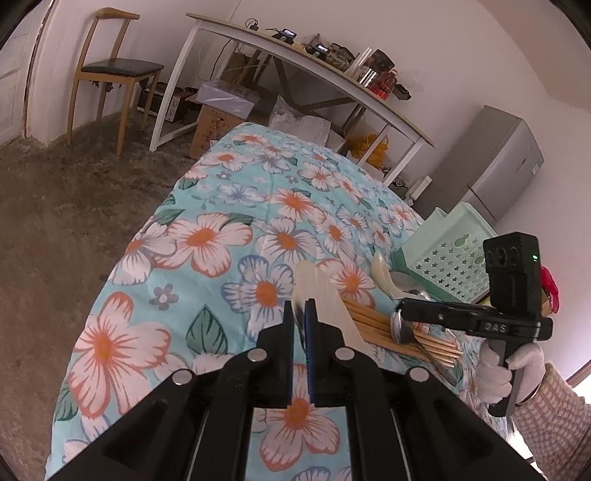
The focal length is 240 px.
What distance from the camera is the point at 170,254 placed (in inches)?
5.75

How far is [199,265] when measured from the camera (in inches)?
5.78

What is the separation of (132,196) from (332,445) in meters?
0.97

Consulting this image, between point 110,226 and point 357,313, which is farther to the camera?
point 110,226

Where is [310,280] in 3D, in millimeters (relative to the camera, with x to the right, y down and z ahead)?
(9, 24, 138)

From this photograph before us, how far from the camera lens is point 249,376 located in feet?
0.21

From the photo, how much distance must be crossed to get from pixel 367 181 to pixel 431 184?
2.00 meters

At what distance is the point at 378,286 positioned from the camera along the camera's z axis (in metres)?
0.23

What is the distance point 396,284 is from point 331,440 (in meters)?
0.21

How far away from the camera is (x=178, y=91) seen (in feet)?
4.08

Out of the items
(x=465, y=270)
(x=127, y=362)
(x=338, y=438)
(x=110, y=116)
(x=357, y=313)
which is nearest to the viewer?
(x=127, y=362)

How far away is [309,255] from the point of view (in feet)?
0.66

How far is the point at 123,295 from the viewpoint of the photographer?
0.11 m

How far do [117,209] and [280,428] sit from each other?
2.920ft

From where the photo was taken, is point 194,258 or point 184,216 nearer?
point 194,258

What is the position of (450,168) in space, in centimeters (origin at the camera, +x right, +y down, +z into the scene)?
(144.7, -68.7, 183.1)

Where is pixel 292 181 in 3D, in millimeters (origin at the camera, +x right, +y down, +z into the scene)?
(-4, -74, 294)

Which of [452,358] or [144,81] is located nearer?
[452,358]

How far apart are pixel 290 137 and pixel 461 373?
48.6cm

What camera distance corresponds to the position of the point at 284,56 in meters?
0.73

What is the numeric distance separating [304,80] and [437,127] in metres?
1.30

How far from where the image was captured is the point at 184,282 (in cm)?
13.4

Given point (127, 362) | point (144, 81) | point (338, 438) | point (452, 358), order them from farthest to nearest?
point (144, 81), point (452, 358), point (338, 438), point (127, 362)
